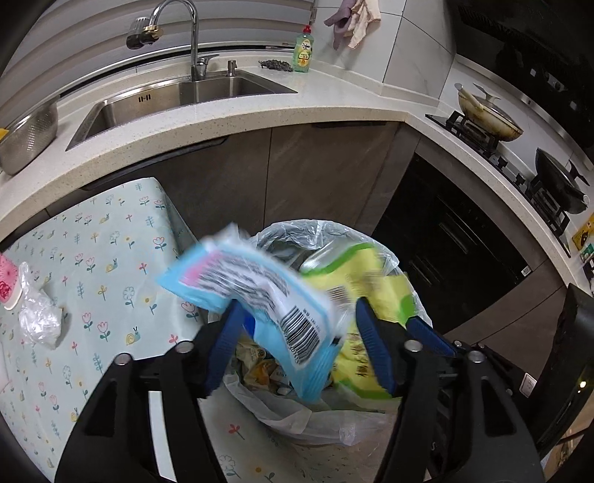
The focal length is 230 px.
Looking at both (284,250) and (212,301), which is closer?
(212,301)

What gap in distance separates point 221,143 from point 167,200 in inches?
5.70

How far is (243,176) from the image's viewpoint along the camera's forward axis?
1.623 feet

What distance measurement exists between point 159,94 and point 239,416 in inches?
34.96

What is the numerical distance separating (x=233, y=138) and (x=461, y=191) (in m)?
0.68

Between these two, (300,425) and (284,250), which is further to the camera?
(284,250)

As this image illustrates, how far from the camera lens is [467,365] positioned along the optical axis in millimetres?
58

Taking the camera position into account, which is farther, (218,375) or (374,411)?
(374,411)

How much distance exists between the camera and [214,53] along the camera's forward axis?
24.80 inches

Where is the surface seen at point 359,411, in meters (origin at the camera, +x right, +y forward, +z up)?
(0.057, 0.163, -0.157)

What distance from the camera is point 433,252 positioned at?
2.547ft

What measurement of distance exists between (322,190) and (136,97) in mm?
737

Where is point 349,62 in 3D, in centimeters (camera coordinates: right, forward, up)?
(21.1, 70.4, 72.5)

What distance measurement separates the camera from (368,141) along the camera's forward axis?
0.66m

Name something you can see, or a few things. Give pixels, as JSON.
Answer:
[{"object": "crumpled clear plastic scrap", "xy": [39, 316]}, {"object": "clear bag", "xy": [297, 416]}, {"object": "dark wok", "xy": [561, 182]}, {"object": "lidded pan", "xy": [486, 112]}]

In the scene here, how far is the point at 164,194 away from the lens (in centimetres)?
31.4

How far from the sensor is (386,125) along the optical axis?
0.64 meters

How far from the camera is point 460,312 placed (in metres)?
0.73
